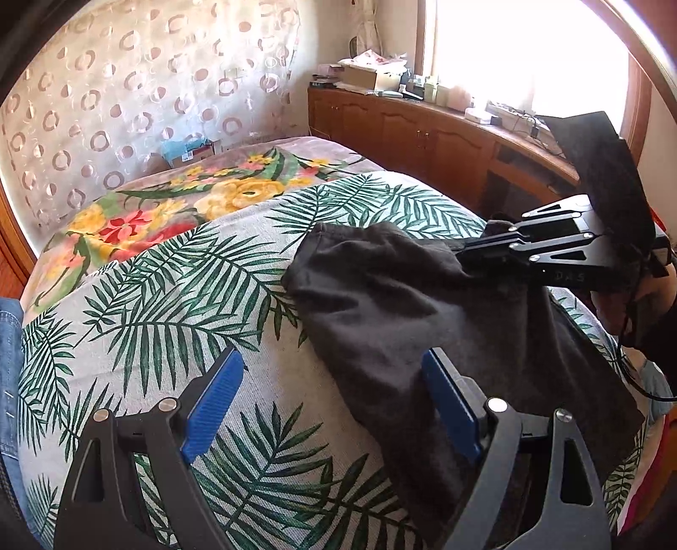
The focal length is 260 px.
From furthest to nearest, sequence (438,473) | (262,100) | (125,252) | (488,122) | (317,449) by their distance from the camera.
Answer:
(262,100) > (488,122) > (125,252) > (317,449) > (438,473)

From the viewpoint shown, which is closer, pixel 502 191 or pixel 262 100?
pixel 502 191

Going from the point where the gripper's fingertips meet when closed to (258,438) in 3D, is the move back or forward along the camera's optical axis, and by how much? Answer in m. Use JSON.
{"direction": "back", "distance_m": 0.019}

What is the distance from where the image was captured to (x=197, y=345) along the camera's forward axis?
0.14 meters

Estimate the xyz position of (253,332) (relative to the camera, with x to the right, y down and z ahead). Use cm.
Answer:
(-4.8, 2.9, 15.4)

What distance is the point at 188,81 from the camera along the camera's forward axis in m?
1.09

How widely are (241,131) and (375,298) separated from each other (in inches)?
72.66

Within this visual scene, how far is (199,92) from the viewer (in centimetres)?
118.0

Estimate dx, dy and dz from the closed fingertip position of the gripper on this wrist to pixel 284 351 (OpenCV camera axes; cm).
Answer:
(-2.7, 0.3, 1.5)

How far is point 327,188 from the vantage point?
0.910 feet

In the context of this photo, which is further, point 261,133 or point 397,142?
point 261,133

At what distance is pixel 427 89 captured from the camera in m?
1.18

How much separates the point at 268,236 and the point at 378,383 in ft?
0.51

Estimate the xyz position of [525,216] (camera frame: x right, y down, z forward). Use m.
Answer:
(0.143, -0.051, 0.150)

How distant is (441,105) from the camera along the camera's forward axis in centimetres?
115.5

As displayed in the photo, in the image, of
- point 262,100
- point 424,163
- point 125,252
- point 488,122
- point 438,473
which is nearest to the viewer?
point 438,473

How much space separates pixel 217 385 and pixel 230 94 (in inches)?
74.31

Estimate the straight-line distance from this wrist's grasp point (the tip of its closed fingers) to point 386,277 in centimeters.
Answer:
5.8

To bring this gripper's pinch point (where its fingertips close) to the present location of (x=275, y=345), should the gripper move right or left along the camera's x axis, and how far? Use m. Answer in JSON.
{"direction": "left", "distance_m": 0.033}

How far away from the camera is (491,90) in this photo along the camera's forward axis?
0.97 metres

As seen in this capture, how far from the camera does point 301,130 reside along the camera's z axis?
5.742 feet

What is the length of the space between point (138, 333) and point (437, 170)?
1351 millimetres

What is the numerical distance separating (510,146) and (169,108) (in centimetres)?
189.5

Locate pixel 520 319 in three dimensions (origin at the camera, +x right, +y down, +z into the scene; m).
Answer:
(0.117, 0.021, 0.131)

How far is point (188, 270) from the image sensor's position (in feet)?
0.61

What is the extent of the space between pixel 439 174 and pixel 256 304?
1.28m

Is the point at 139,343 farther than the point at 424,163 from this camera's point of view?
No
